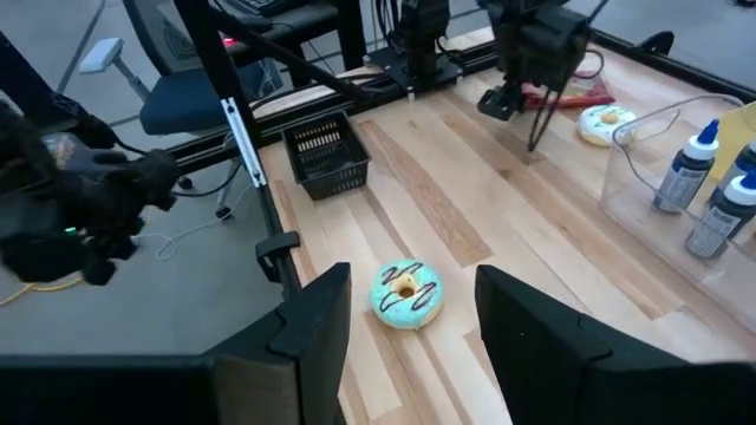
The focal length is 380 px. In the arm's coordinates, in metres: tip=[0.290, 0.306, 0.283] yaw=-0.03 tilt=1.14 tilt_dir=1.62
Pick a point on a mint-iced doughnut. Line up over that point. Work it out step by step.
Mint-iced doughnut: pixel (408, 289)
Spot straight below the gripper: below the image
Gap right in the image ~ -0.027 m
Gap up in the image ~ 0.177 m
Image right, in the arm's axes = (cos(yaw), sin(yaw)) = (cos(-0.03), sin(-0.03)) = (1.000, -0.030)
Image up, in the arm's axes = (-sin(yaw), cos(yaw)) = (0.030, 1.000)
Move = gap right * image right + gap up * image up = -0.027 * (1.000, -0.030) + 0.177 * (0.030, 1.000) = (-0.022, 0.178) m
New position = tip + move = (0.290, 0.306) + (-0.022, 0.178) = (0.268, 0.484) m
Length of the move = sqrt((-0.022)**2 + 0.178**2) = 0.179 m
Lined up already (within 0.02 m)? 0.179 >= 0.02, so no
